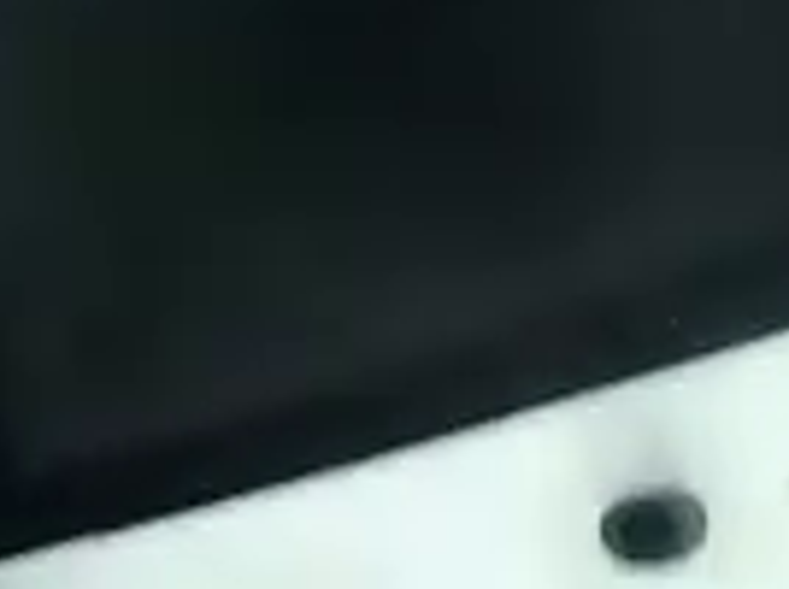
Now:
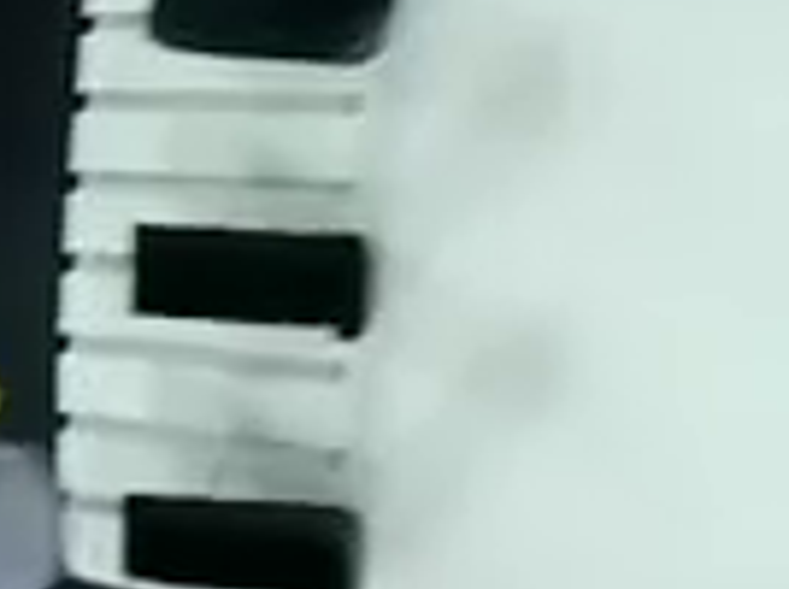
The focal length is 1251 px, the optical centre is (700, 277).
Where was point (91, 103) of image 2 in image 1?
out of view
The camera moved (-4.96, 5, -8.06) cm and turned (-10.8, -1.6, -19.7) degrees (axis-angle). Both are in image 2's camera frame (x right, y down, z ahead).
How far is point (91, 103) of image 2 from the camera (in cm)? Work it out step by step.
Match in image 1: out of view, so can't triangulate
Depth ~ 27.8 cm
